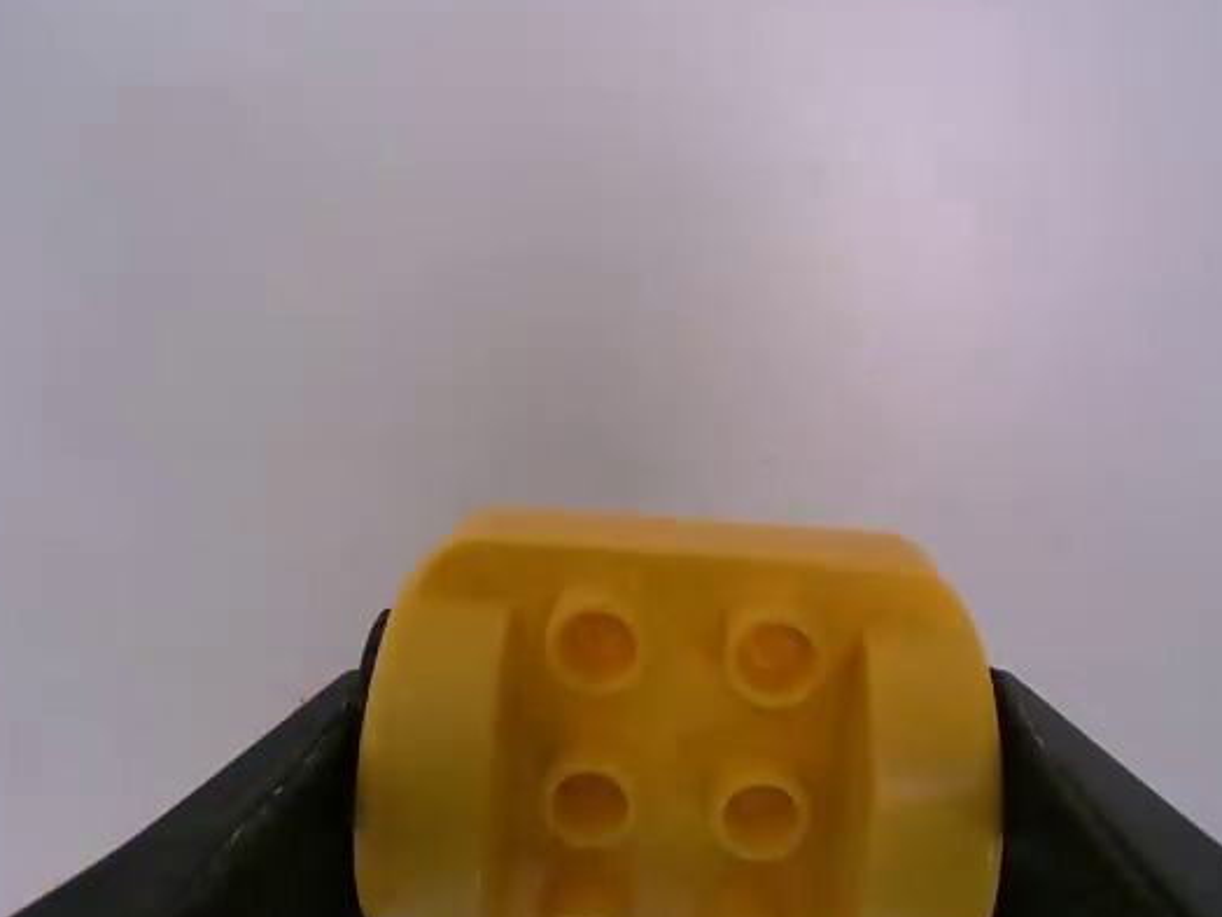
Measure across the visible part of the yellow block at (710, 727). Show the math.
Physical size ≈ 5.5 cm
Edge pixels: (364, 727), (994, 727)
Apparent size = 994 − 364 = 630 px
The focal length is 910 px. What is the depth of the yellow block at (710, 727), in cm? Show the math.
Depth = focal length × physical size ÷ apparent size = 910 × 5.5 ÷ 630 = 7.9 cm
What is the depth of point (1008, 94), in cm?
21.1
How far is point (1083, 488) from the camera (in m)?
0.231
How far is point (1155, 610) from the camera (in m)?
0.237
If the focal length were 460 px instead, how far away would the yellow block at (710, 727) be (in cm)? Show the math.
Depth = focal length × physical size ÷ apparent size = 460 × 5.5 ÷ 630 = 4.0 cm
